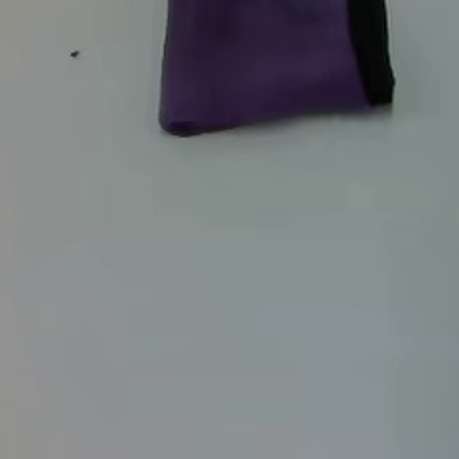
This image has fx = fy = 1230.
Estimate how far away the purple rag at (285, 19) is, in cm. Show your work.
Actual span ≈ 10.2 cm
Endpoints: (169, 29), (385, 12)
Span in pixels = √((385 − 169)² + (29 − 12)²) = 217 px
Distance from the camera = focal length × actual span / span in pixels = 1230 × 10.2 / 217 = 57.8 cm
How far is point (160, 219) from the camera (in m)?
0.54
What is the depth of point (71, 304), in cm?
51.8
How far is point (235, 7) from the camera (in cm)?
58.0
